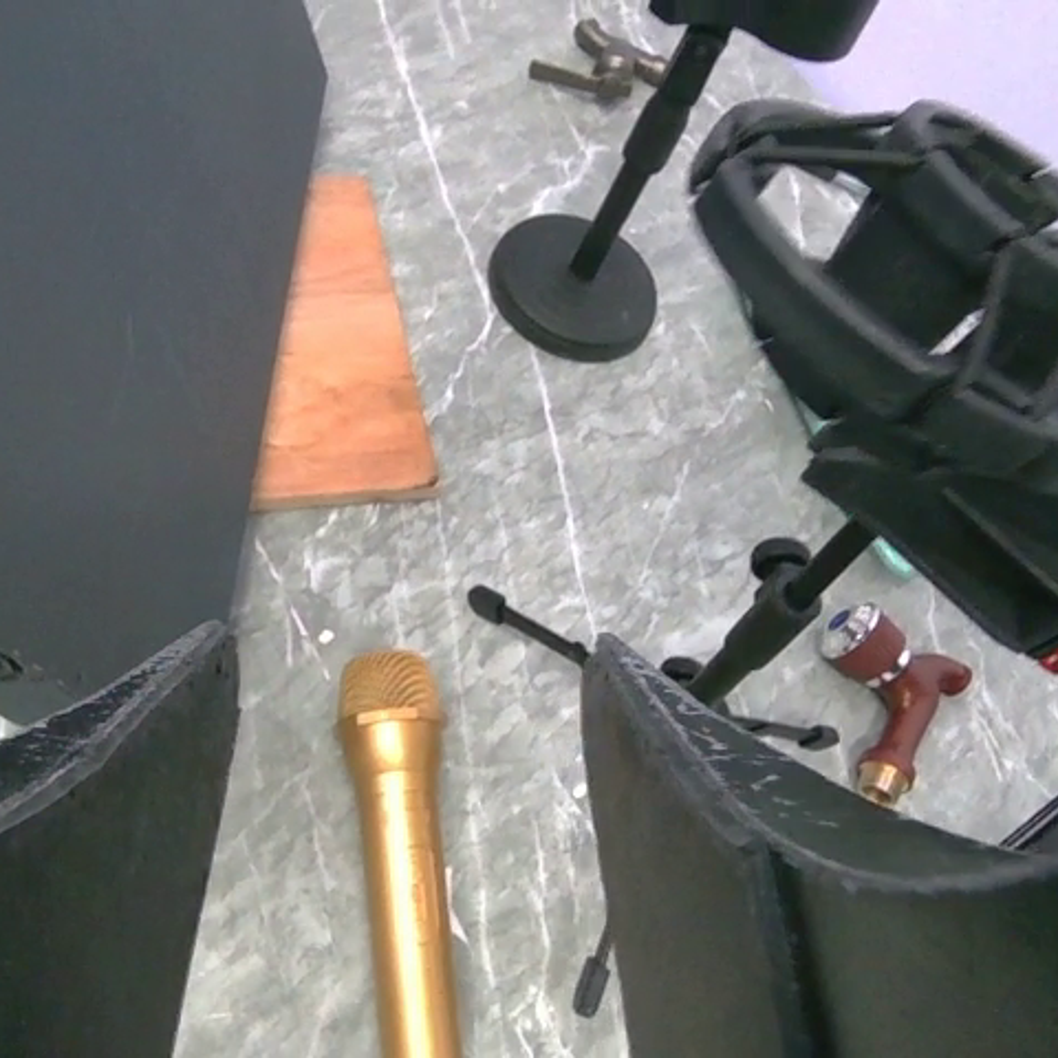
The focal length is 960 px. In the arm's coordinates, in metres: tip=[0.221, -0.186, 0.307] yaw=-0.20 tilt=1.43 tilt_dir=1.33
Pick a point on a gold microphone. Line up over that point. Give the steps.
Gold microphone: at (391, 721)
Where the gripper would land: (241, 922)
Gap right in the picture ≈ 0.049 m
Gap up in the picture ≈ 0.075 m
Picture right, in the arm's axes = (cos(yaw), sin(yaw)) = (cos(-0.20), sin(-0.20)) = (0.980, -0.199)
Picture up, in the arm's axes = (-sin(yaw), cos(yaw)) = (0.199, 0.980)
Move = gap right · picture right + gap up · picture up = 0.049 · (0.980, -0.199) + 0.075 · (0.199, 0.980) = (0.063, 0.064) m
Target = tip + move = (0.221, -0.186) + (0.063, 0.064) = (0.284, -0.122) m
Length of the move = √(0.063² + 0.064²) = 0.090 m
Lined up before the move (within 0.02 m)? 0.090 ≥ 0.02, so no
